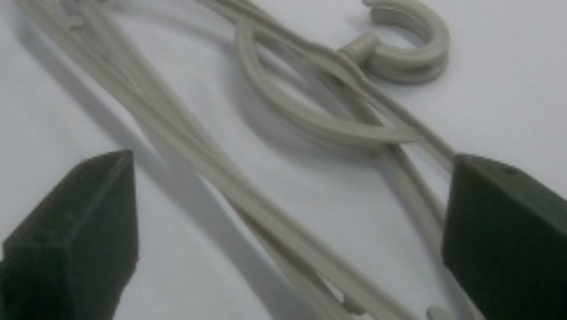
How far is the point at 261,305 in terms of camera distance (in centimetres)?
20.8

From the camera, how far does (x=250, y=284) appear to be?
21.3cm

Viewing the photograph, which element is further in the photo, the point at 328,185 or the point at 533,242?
the point at 328,185

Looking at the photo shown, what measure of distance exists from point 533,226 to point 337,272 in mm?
129

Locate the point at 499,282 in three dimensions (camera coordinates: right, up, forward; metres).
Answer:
(0.036, -0.021, 0.088)

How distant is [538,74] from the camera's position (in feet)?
1.034

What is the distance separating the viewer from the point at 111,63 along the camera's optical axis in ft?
0.895

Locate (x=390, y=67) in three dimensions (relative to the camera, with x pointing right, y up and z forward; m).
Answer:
(0.061, 0.053, 0.294)

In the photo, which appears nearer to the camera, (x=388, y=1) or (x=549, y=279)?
(x=549, y=279)

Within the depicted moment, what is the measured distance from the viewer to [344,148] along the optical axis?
0.262 meters

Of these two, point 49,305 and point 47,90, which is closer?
point 49,305

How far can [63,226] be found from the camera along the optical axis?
2.75 inches

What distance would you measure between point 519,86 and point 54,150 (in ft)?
0.870

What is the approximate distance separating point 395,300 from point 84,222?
15.2 cm

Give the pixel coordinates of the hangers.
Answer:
(266,70)

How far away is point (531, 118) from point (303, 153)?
0.135 meters

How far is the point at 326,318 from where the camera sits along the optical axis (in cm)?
19.8

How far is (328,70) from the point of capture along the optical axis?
28.2cm
